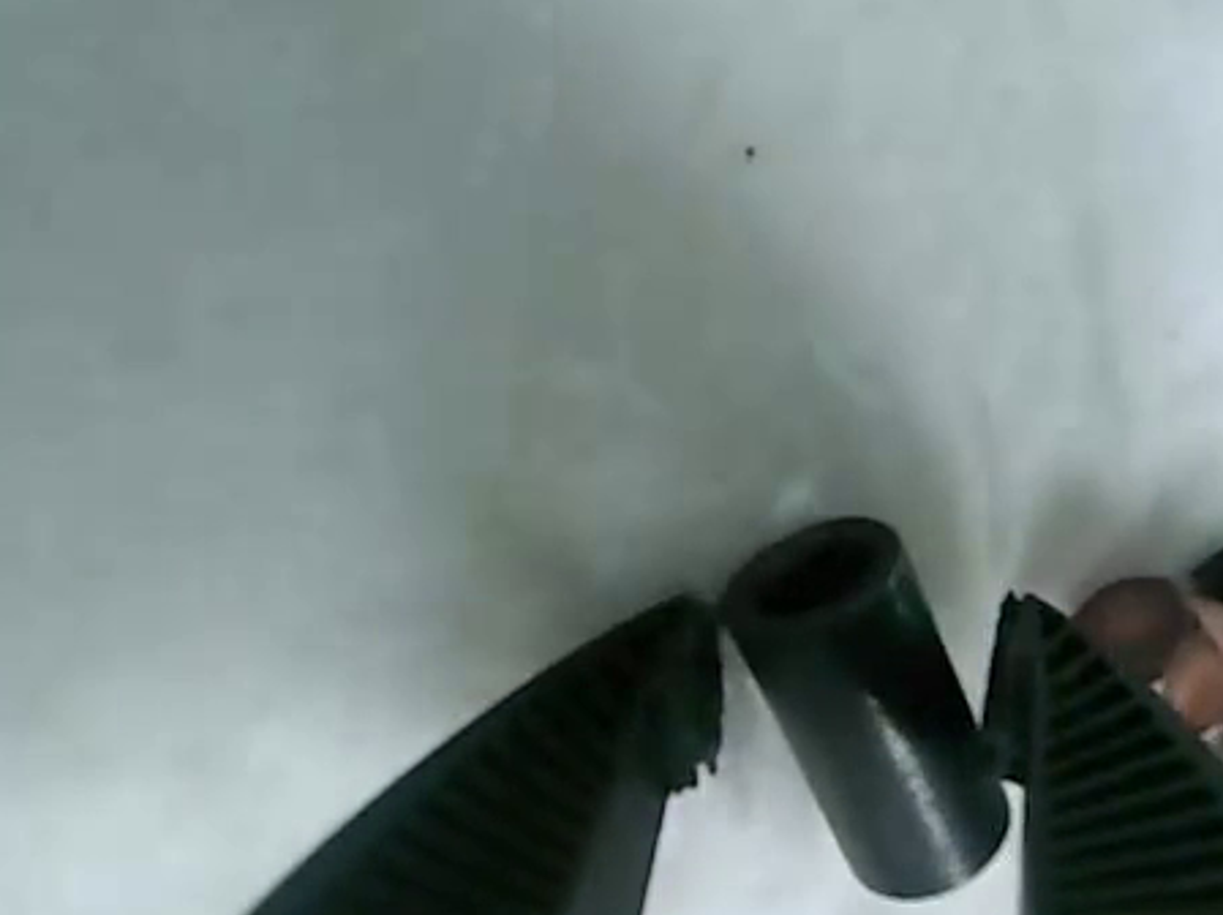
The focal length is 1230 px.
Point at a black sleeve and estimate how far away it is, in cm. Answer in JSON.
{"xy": [867, 698], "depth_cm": 12.2}
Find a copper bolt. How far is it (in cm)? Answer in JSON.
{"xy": [1167, 654], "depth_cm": 14.0}
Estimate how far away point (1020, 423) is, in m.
0.138
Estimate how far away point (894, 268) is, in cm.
12.5
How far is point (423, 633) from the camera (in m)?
0.119
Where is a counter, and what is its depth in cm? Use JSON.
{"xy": [448, 183], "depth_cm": 10.6}
